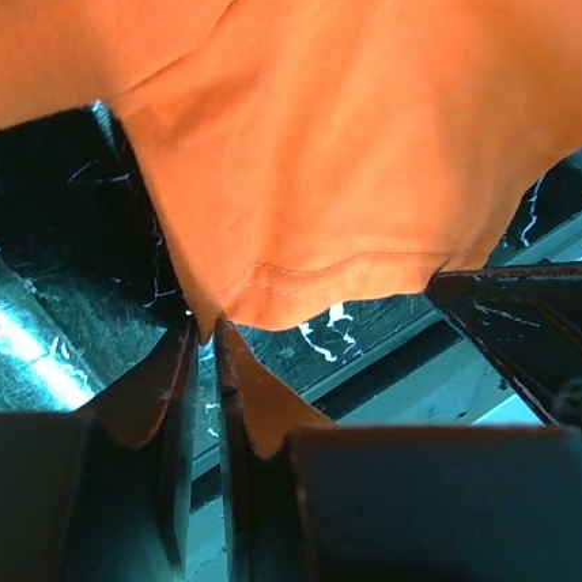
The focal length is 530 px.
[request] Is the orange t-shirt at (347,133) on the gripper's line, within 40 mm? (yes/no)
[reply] no
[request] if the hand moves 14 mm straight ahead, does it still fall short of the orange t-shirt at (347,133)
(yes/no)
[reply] yes
